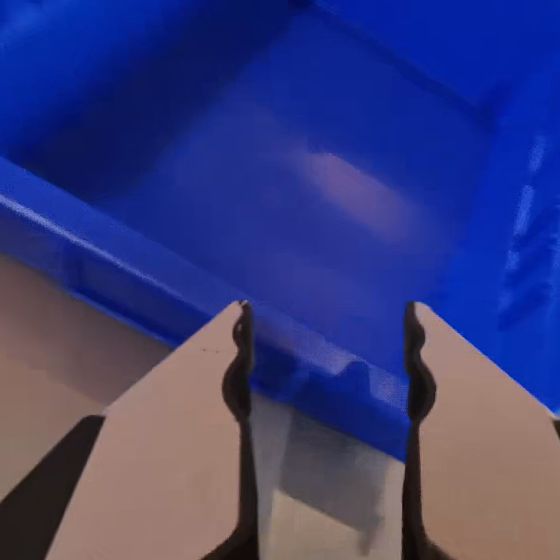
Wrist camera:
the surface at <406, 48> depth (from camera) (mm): 369
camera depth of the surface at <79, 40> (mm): 235
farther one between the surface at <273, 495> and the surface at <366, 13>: surface at <366, 13>
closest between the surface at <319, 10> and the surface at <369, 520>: surface at <369, 520>
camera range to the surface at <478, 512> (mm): 69
